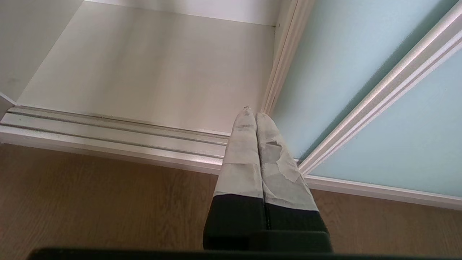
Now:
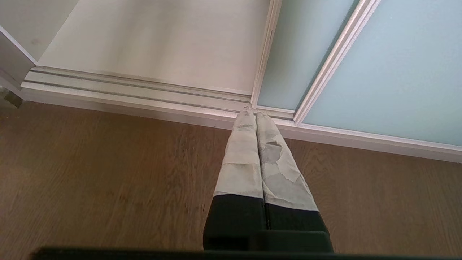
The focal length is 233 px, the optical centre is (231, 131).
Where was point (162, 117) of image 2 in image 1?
[153, 163]
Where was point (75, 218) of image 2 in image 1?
out of view
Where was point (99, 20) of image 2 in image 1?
[85, 52]
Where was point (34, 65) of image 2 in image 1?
[12, 105]
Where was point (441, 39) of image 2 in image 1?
out of view
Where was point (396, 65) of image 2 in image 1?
[423, 137]
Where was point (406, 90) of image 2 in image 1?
[431, 157]
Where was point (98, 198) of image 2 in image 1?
hidden
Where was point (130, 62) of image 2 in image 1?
[118, 101]
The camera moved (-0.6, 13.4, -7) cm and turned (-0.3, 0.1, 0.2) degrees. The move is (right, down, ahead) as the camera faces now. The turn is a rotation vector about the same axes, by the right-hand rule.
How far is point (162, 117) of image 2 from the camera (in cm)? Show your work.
Match in image 1: (153, 163)
Lens distortion: small
With the camera's turn undone = (153, 163) rotated by (0.3, -0.1, -0.2) degrees = (153, 162)
Disparity in y = 162 - 117 = 45 px
Pixels from centre = 162 - 131 = 31 px
Depth = (focal length × move down - pixels from centre × move ahead) / disparity = (233 × 13.4 - 31 × (-7)) / 45 = (3122.2 - (-217)) / 45 = 3339.2 / 45 = 74.2 cm
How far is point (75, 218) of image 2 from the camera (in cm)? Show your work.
Match in image 1: out of view, so can't triangulate
Depth by eye ≈ 62.0 cm
